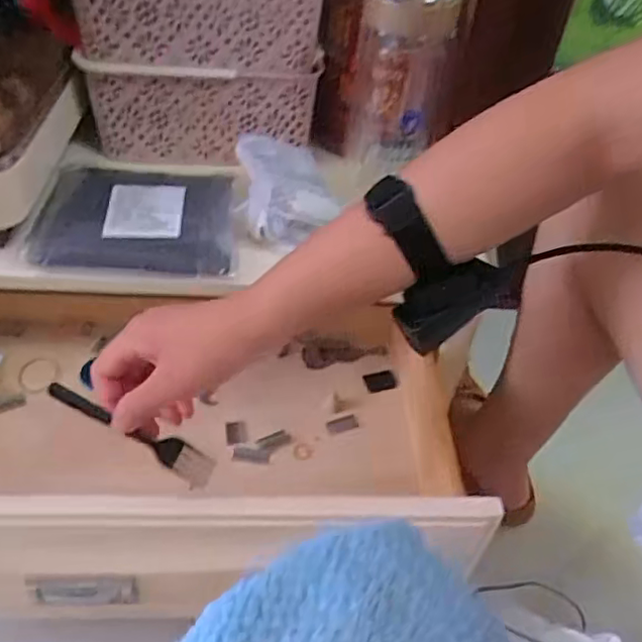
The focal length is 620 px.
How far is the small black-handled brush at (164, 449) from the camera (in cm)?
38.7
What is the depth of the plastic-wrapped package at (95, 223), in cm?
52.4
